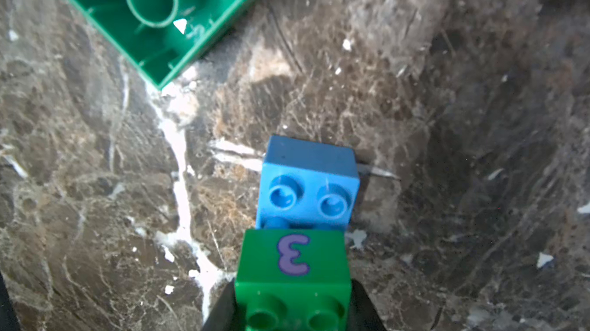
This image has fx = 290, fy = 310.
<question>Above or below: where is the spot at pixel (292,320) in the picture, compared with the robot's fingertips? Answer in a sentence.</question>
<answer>The spot at pixel (292,320) appears below the robot's fingertips in the picture.</answer>
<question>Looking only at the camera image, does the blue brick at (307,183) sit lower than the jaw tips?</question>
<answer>No.</answer>
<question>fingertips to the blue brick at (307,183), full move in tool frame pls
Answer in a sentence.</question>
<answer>For the jaws to reach the blue brick at (307,183), they need to travel 0.5 cm right, 3.2 cm up and 1.3 cm forward.</answer>
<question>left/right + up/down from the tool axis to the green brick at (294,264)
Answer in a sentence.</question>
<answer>Pointing the fingers straight at the green brick at (294,264) calls for a shift of 0.1 cm right and 2.0 cm up.</answer>
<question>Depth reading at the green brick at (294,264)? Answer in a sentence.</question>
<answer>The green brick at (294,264) appears at a camera distance of 8.1 cm.</answer>
